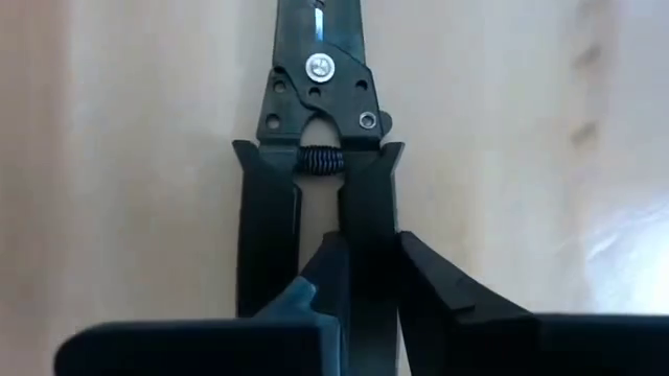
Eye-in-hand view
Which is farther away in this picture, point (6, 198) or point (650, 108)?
point (650, 108)
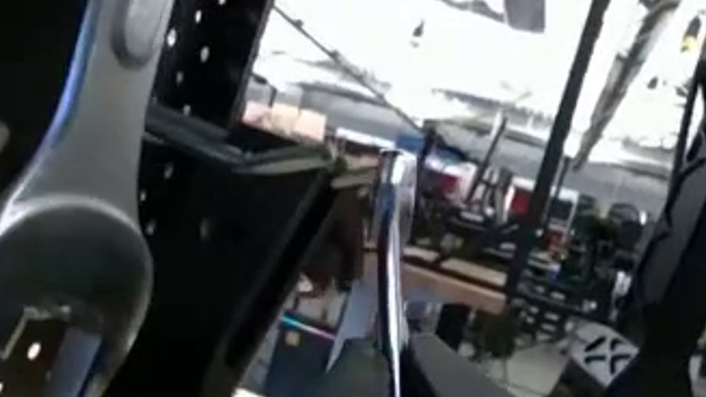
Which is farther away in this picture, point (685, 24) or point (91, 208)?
point (685, 24)
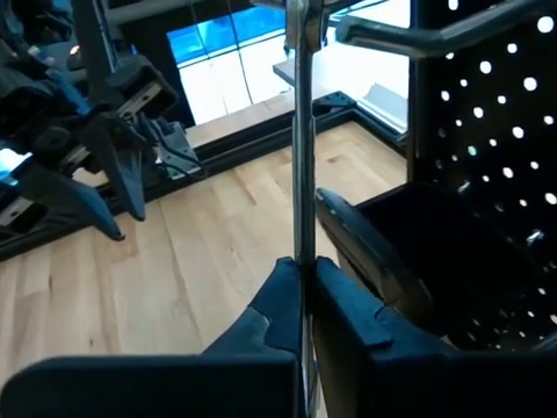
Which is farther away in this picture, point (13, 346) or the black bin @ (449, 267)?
point (13, 346)
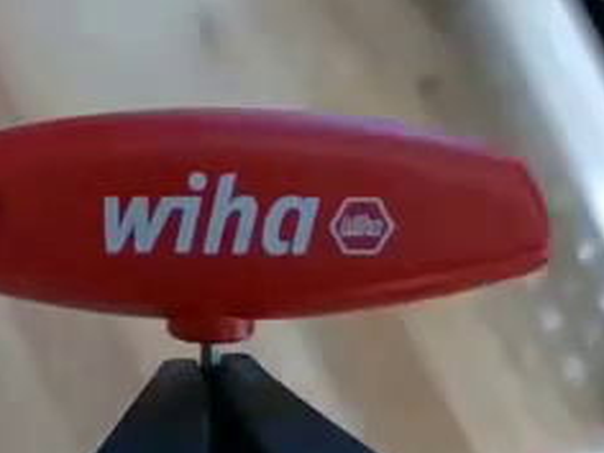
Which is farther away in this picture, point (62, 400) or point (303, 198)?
point (62, 400)
